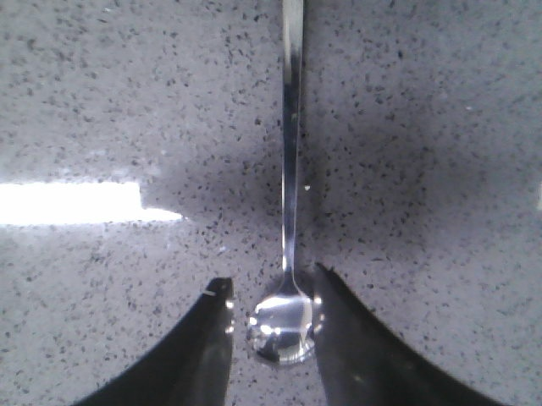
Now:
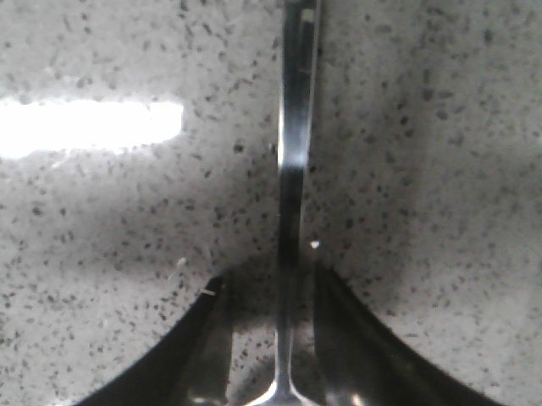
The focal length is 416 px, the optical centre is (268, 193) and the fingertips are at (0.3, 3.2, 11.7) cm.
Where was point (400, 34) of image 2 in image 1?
[349, 54]
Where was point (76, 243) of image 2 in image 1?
[156, 184]
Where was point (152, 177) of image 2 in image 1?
[206, 140]
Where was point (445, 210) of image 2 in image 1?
[388, 163]
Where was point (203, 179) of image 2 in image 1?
[236, 142]
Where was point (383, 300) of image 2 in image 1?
[355, 230]
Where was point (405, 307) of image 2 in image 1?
[371, 236]
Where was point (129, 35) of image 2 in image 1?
[198, 56]
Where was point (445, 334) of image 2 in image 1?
[402, 258]
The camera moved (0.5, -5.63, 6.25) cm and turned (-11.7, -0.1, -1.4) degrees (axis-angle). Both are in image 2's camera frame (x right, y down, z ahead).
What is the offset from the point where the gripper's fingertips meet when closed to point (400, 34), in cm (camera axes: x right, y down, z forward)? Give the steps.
In image 1: (349, 54)
Lens distortion: small
Without the rotation = (349, 54) rotated by (11.7, 0.1, 1.4) degrees = (362, -47)
Shift in y = -47 − 34 = -81 px
Pixels from centre = -47 − 193 = -240 px
Depth = (focal length × move down − pixels from centre × move ahead) ÷ shift = (416 × (-5.63) − (-240) × 6.25) ÷ (-81) = (-2342.08 − (-1500)) ÷ (-81) = -842.08 ÷ (-81) = 10.4 cm
Right of the camera = (x − centre x) × depth ÷ focal length = (400 − 268) × 10.4 ÷ 416 = 3.3 cm
Down from the camera = (y − centre y) × depth ÷ focal length = (34 − 193) × 10.4 ÷ 416 = -4.0 cm
Offset = (right, down, depth) − fingertips = (3.3, -4.0, 10.4) − (0.3, 3.2, 11.7) = (3.0, -7.2, -1.3) cm
If I closed now, would that point be between the fingertips? no
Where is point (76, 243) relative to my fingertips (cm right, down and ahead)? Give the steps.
In image 1: (156, 184)
Lens distortion: small
Without the rotation = (156, 184) rotated by (11.7, 0.1, 1.4) degrees = (155, 95)
Shift in y = 95 − 243 = -148 px
Pixels from centre = 95 − 193 = -98 px
Depth = (focal length × move down − pixels from centre × move ahead) ÷ shift = (416 × (-5.63) − (-98) × 6.25) ÷ (-148) = (-2342.08 − (-612.5)) ÷ (-148) = -1729.58 ÷ (-148) = 11.7 cm
Right of the camera = (x − centre x) × depth ÷ focal length = (76 − 268) × 11.7 ÷ 416 = -5.4 cm
Down from the camera = (y − centre y) × depth ÷ focal length = (243 − 193) × 11.7 ÷ 416 = 1.4 cm
Offset = (right, down, depth) − fingertips = (-5.4, 1.4, 11.7) − (0.3, 3.2, 11.7) = (-5.7, -1.8, 0.0) cm
If I closed now, would that point be between the fingertips? no
